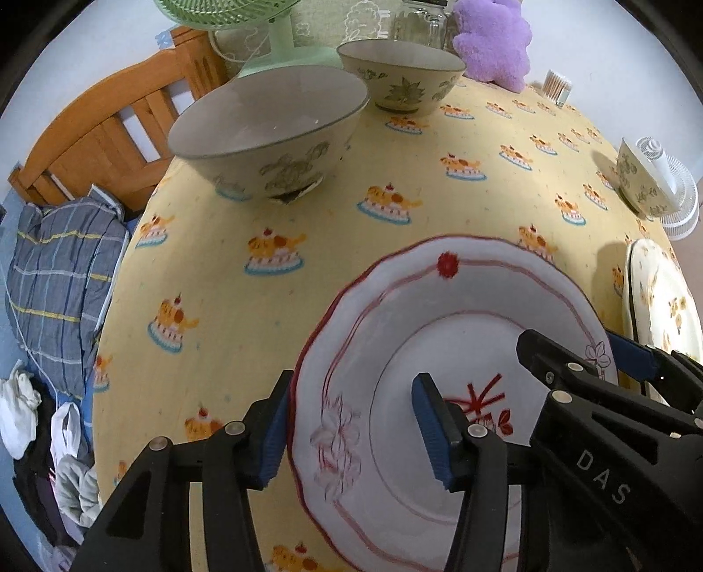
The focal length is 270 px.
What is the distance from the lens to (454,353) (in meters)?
0.129

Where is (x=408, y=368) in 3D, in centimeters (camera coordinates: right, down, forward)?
(2.6, 2.9, 12.6)

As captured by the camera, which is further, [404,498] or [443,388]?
[443,388]

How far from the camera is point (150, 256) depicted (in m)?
0.159

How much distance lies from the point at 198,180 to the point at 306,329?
0.553ft

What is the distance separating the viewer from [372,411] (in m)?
0.116

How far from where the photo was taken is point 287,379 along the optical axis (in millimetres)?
105

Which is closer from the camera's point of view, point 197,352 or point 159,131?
point 197,352

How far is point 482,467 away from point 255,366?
11.6 cm

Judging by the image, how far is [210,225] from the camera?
16.8 cm

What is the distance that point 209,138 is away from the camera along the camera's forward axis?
0.136 metres

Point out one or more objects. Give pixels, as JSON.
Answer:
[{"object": "wooden chair", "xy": [110, 128]}]

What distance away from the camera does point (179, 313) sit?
144 mm

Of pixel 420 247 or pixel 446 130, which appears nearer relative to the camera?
pixel 420 247

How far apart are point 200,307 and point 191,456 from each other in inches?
4.04

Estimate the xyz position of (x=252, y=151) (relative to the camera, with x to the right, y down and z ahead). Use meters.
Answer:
(-0.044, -0.068, 0.098)

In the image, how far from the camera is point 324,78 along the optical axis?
5.49 inches

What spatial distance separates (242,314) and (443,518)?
152 mm
